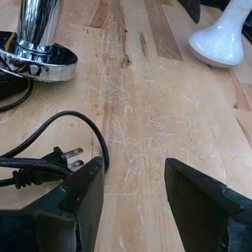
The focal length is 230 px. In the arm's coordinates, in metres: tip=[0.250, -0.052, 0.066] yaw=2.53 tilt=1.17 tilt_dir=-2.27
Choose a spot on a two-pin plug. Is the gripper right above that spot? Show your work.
Two-pin plug: at (59, 157)
Where the gripper would land: (102, 227)
Error right in the image ≈ -0.036 m
Error up in the image ≈ 0.037 m
Image right, in the arm's axes = (cos(yaw), sin(yaw)) = (cos(2.53), sin(2.53)) = (-0.819, 0.574)
Image up, in the arm's axes = (-sin(yaw), cos(yaw)) = (-0.574, -0.819)
Move = error right × image right + error up × image up = -0.036 × (-0.819, 0.574) + 0.037 × (-0.574, -0.819) = (0.008, -0.051) m
Target = tip + move = (0.250, -0.052) + (0.008, -0.051) = (0.258, -0.103) m
Distance to move = √(0.008² + (-0.051)²) = 0.052 m
Lined up (within 0.02 m)? 0.052 ≥ 0.02, so no
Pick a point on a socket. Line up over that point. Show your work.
Socket: at (33, 52)
Where the gripper would land: (102, 227)
Error right in the image ≈ -0.082 m
Error up in the image ≈ 0.154 m
Image right, in the arm's axes = (cos(yaw), sin(yaw)) = (cos(2.53), sin(2.53)) = (-0.819, 0.574)
Image up, in the arm's axes = (-sin(yaw), cos(yaw)) = (-0.574, -0.819)
Move = error right × image right + error up × image up = -0.082 × (-0.819, 0.574) + 0.154 × (-0.574, -0.819) = (-0.021, -0.173) m
Target = tip + move = (0.250, -0.052) + (-0.021, -0.173) = (0.229, -0.225) m
Distance to move = √((-0.021)² + (-0.173)²) = 0.174 m
Lined up to begin with (within 0.02 m)? 0.174 ≥ 0.02, so no
